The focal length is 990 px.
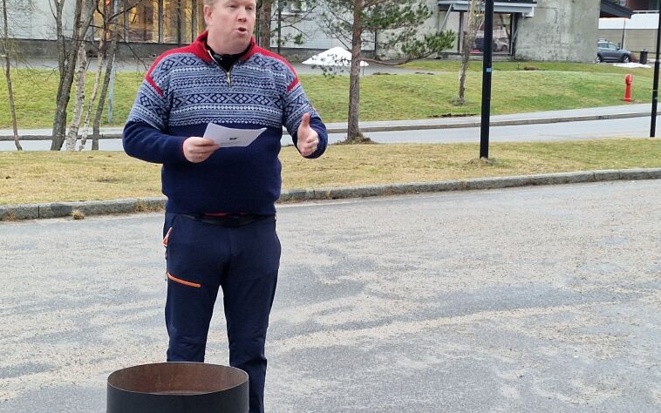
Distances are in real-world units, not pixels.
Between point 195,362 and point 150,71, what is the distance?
1.18 m

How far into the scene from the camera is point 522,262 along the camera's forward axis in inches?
344

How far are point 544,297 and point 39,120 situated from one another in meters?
25.5

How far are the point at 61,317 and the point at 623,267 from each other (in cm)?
476

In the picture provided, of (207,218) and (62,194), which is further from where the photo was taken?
(62,194)

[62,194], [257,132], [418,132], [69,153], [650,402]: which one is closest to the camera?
[257,132]

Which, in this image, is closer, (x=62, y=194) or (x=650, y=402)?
(x=650, y=402)

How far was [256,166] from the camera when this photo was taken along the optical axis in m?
3.90

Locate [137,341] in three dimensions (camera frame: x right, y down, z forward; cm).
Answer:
(-121, 85, 626)

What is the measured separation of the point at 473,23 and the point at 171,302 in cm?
3531

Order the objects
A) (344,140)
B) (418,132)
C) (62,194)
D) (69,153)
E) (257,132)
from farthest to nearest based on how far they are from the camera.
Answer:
(418,132)
(344,140)
(69,153)
(62,194)
(257,132)

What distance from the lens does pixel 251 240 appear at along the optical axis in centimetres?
397

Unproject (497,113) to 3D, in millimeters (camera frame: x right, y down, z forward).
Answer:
(5881, -3271, 34679)

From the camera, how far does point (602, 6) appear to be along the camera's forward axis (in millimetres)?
64780

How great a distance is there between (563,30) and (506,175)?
47149 millimetres

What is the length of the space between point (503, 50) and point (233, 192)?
57735 millimetres

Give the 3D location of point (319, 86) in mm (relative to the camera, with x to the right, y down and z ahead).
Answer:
(-405, -4470, 36884)

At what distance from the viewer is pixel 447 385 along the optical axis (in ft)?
17.9

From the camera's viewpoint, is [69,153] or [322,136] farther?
[69,153]

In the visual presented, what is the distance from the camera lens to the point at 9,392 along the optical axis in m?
5.26

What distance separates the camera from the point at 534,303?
7342 millimetres

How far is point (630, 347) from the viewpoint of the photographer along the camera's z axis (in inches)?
246

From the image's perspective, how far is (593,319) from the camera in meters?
6.92
